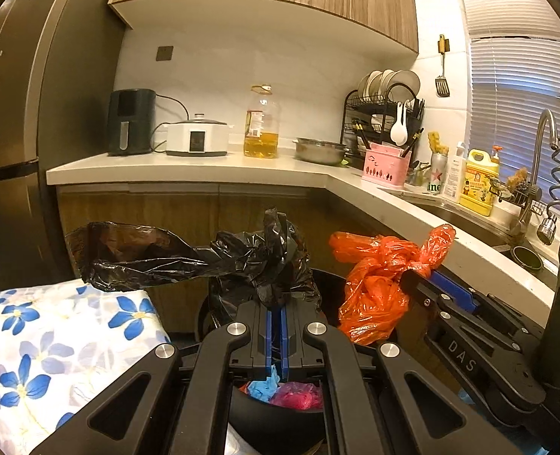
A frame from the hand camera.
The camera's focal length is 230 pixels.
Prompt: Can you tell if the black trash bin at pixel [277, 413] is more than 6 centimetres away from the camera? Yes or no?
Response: yes

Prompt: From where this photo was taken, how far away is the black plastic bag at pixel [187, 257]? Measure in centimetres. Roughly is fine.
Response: 11

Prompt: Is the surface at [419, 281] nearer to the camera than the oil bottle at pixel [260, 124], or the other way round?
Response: surface at [419, 281]

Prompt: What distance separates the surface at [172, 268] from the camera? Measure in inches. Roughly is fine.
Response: 4

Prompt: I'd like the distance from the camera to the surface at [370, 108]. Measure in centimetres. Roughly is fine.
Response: 104

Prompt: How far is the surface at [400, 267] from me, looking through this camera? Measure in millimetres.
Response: 170

